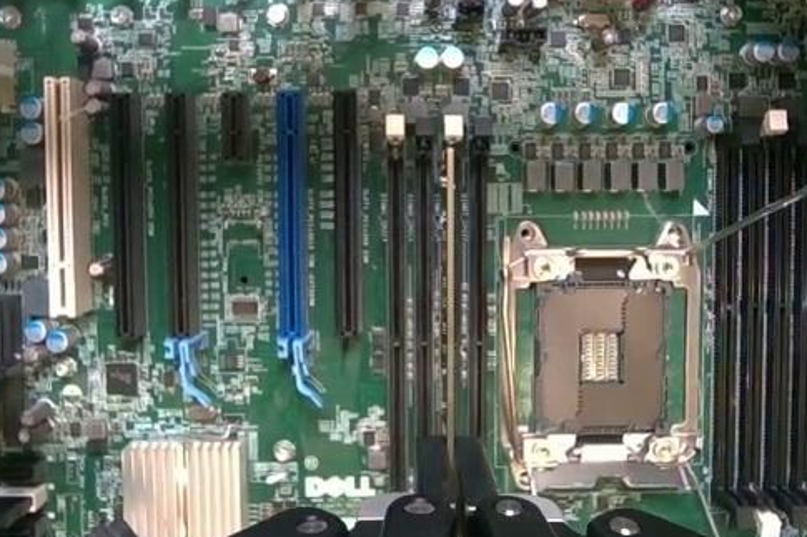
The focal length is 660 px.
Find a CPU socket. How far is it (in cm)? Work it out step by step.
Position in the image: (601, 353)
Edge pixels: (600, 248), (600, 479)
Size in pixels = 479 - 248 = 231 px
True size: about 8.7 cm
Depth = focal length * true size / size in pixels = 660 * 8.7 / 231 = 24.9 cm
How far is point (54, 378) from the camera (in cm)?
25.0
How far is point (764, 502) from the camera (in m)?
0.242
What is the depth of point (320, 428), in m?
0.252
